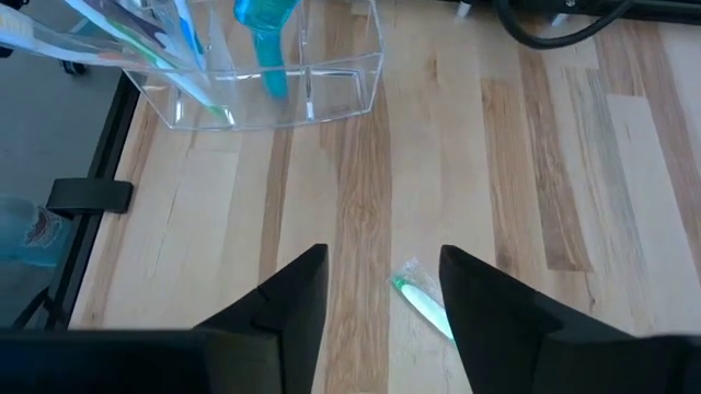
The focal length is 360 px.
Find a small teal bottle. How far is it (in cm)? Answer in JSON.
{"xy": [35, 230], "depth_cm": 27.6}
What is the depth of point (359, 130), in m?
0.324
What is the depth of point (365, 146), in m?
0.319
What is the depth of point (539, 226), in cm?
30.4
